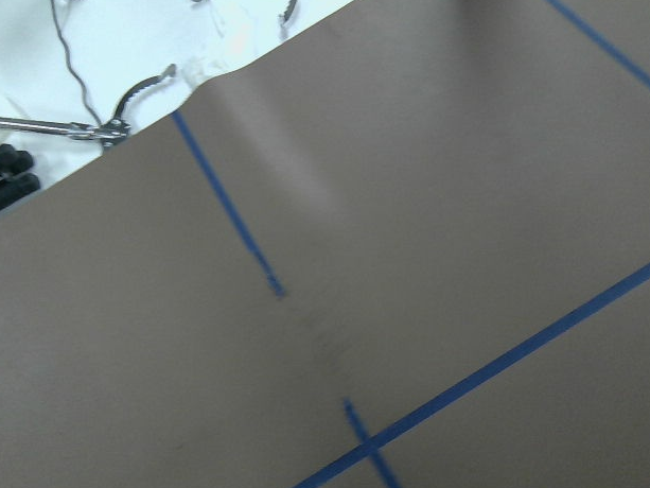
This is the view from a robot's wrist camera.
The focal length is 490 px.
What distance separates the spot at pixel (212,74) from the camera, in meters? 0.671
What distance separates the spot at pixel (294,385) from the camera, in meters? 0.413
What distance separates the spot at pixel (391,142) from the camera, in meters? 0.472
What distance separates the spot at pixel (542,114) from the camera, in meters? 0.454
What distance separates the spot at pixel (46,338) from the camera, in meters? 0.470
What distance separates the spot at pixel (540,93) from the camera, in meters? 0.461
